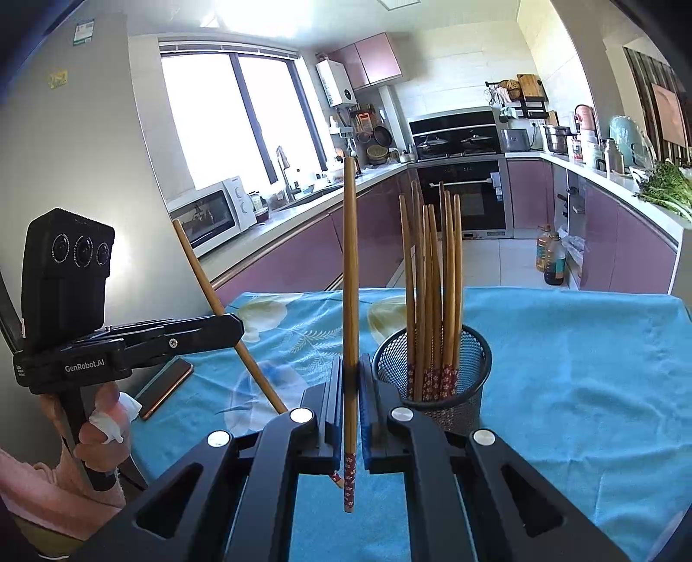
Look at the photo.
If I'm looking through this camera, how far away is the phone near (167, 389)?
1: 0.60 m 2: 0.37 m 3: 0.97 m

2

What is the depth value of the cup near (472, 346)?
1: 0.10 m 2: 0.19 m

2

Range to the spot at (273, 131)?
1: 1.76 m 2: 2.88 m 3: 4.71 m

1

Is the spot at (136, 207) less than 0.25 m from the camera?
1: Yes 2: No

2

